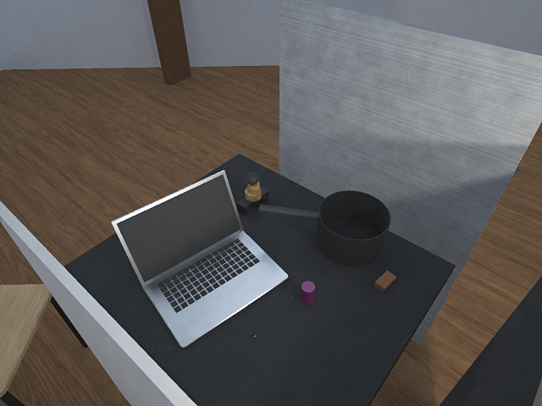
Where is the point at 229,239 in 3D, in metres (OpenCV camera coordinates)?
(-0.123, 0.110, 1.130)

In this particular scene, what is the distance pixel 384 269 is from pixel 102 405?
1.35 m

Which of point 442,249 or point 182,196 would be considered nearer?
point 182,196

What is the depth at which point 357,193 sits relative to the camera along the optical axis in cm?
113.1

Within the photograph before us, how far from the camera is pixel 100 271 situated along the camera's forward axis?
1.06 m

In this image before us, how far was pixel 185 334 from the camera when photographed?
90.9 cm

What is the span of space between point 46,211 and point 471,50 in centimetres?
254.0

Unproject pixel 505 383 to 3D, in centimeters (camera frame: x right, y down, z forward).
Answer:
(42.4, 32.8, 68.6)

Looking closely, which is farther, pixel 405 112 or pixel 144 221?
pixel 405 112

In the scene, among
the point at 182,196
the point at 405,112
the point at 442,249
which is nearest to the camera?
the point at 182,196

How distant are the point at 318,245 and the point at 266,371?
1.292 feet

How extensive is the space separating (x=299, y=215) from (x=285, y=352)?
14.18 inches

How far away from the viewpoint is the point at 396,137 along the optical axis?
1276 mm

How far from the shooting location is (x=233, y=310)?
955 millimetres

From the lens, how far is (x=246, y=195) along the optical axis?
1207mm

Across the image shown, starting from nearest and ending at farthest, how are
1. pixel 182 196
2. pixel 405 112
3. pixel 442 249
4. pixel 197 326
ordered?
pixel 197 326, pixel 182 196, pixel 405 112, pixel 442 249

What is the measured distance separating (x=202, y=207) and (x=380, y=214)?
51.6 cm

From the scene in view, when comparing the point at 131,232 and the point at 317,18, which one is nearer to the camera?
the point at 131,232

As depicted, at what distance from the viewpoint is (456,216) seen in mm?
1286

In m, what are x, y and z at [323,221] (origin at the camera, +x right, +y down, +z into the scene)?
(0.164, 0.056, 1.170)

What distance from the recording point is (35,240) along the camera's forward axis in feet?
2.45

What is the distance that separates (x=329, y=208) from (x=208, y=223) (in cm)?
36.4

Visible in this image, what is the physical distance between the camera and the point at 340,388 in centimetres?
82.5
